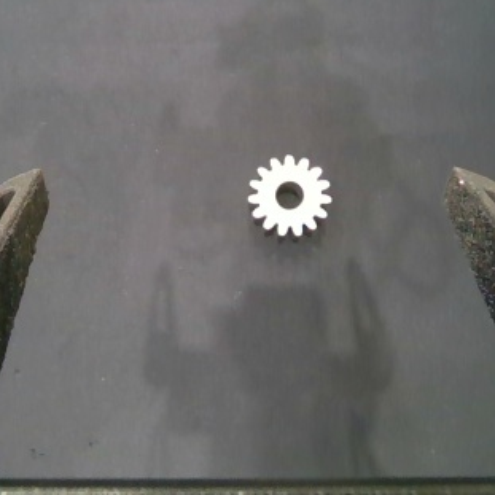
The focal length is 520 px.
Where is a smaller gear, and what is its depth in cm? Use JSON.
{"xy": [288, 199], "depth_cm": 29.0}
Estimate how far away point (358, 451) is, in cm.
27.0
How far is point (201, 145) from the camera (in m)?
0.303
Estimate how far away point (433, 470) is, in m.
0.265
